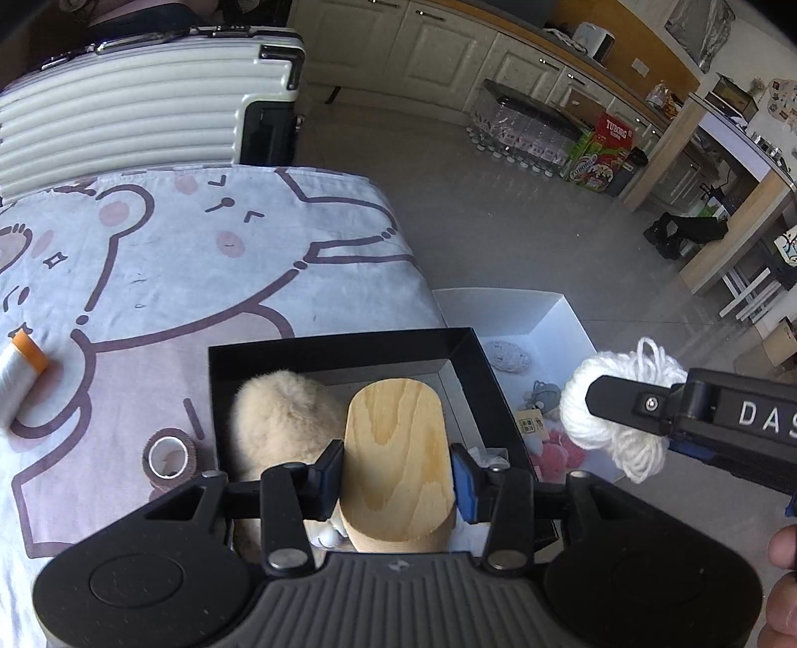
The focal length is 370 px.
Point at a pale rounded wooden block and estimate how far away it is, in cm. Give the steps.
Pixel: (397, 489)
Edges: (343, 465), (450, 465)
Span in pixels = 450 - 343 = 107 px
Physical span ≈ 3.9 cm
Depth = focal length × physical span / span in pixels = 370 × 3.9 / 107 = 13.5 cm
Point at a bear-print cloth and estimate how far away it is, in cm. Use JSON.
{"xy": [125, 275], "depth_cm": 29.3}
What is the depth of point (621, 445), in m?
0.142
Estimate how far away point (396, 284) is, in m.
0.391
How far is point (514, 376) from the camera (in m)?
0.590
